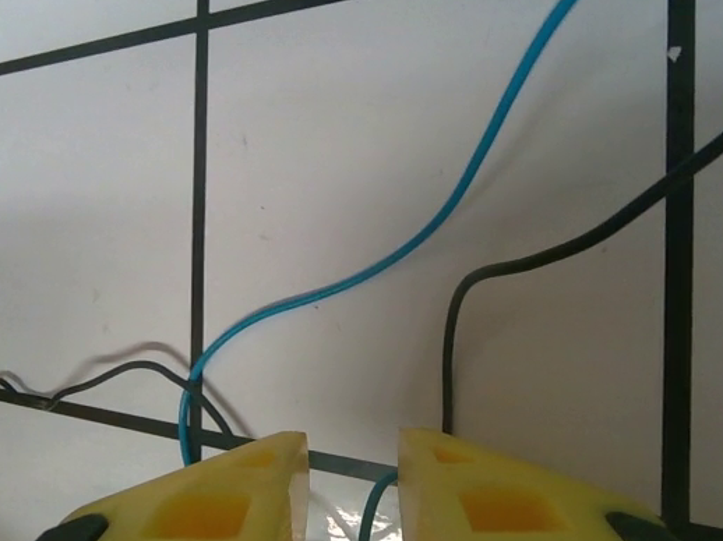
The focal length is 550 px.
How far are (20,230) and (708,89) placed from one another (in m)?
0.173

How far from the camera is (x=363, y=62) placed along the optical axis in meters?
0.113

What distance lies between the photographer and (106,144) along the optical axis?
5.66 inches

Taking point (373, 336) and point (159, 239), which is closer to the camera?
point (373, 336)

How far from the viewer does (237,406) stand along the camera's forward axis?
0.127m

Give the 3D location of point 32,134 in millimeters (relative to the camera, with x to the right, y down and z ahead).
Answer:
(-97, -40, 157)

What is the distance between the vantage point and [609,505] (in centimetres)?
6.7

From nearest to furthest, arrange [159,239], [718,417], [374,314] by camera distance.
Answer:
[718,417] < [374,314] < [159,239]

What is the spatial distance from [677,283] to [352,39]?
7.7 centimetres

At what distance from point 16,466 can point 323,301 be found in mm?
117

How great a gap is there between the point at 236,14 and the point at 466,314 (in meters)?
0.086

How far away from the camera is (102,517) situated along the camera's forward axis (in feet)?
0.209

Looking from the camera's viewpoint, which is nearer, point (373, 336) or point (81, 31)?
point (373, 336)

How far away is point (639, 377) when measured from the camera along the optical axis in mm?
93

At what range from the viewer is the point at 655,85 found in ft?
0.300

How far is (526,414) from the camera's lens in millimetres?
101

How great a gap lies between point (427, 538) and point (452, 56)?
0.083m

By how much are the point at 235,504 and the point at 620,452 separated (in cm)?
6.4

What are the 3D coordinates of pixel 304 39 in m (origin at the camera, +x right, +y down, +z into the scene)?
(-0.012, -0.050, 0.118)

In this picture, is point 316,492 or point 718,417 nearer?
point 718,417

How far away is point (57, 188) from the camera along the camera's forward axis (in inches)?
5.99

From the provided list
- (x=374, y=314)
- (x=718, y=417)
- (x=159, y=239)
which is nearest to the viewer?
(x=718, y=417)

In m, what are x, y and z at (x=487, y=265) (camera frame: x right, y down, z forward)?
(0.023, -0.001, 0.103)
